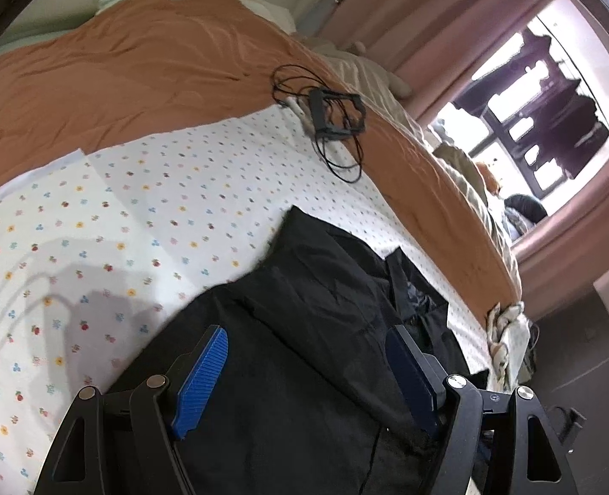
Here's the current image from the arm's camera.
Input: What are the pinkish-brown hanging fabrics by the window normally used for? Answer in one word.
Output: Shading
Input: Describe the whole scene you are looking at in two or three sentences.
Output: A black garment lies on a white sheet with a small colourful pattern, with your two gripper fingers and their blue pads in front of it. An orange-brown blanket and a black device with a tangled cable are further back on the bed. Beyond the bed, dark clothes hang in front of a bright window with pinkish-brown curtains.
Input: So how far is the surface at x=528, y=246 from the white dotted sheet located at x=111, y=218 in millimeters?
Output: 1763 mm.
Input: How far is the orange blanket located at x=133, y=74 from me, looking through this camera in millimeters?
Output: 313 mm.
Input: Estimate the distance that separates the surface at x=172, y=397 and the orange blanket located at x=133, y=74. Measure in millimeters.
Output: 510 mm.
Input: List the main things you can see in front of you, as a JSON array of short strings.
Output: ["black garment", "white patterned sheet", "orange-brown blanket", "black device with cable", "curtains", "window", "hanging dark clothes"]
